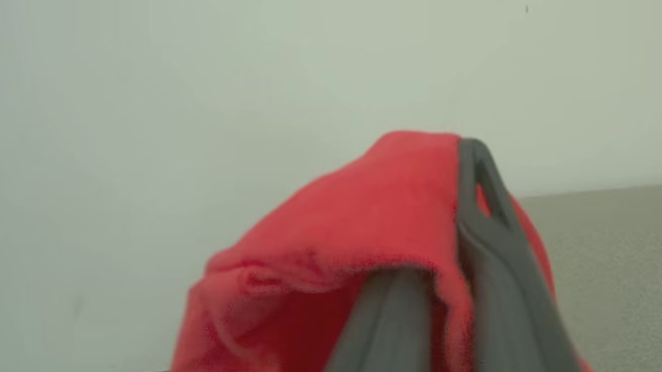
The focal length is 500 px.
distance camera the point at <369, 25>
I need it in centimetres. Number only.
56.8
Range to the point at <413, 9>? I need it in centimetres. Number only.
55.8
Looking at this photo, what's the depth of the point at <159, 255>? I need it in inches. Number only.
29.1
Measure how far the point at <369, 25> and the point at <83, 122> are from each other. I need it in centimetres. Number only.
35.0
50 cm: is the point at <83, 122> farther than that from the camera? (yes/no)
yes
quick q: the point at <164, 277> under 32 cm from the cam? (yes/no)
no
